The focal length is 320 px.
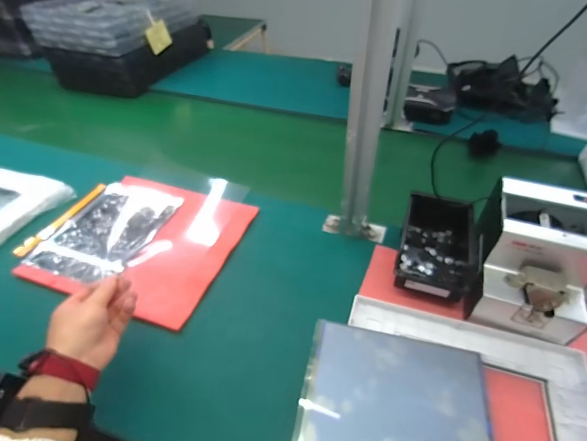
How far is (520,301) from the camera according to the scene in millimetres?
375

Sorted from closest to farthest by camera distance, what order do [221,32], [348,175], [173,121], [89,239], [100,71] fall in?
[348,175], [89,239], [100,71], [173,121], [221,32]

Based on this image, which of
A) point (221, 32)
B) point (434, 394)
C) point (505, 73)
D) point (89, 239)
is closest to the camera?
point (434, 394)

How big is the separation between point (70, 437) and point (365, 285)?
0.387 m

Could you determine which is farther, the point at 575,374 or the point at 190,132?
the point at 190,132

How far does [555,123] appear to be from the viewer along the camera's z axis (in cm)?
84.1

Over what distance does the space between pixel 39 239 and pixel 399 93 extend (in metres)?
0.813

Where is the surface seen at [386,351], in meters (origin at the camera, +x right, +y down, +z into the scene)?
(0.121, 0.169, 0.399)

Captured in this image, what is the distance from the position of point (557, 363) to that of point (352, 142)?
0.391 m

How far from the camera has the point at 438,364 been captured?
15.22 inches

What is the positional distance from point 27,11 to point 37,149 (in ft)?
1.361

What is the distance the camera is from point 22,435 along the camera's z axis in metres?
0.285

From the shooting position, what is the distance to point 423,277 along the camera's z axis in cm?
49.4

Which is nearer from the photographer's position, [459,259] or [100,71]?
[459,259]

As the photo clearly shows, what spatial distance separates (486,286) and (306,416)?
278mm

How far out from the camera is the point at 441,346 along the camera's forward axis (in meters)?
0.404

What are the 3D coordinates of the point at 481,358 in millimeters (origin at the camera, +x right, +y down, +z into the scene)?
(245, 179, 395)

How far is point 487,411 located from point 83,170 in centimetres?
136.5

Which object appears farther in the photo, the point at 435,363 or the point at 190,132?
the point at 190,132

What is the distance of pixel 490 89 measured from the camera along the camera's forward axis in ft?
2.843

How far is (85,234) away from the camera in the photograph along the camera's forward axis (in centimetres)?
60.0

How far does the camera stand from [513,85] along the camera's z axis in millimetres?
863

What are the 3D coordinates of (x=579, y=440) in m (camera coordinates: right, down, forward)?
(0.314, 0.242, 0.321)
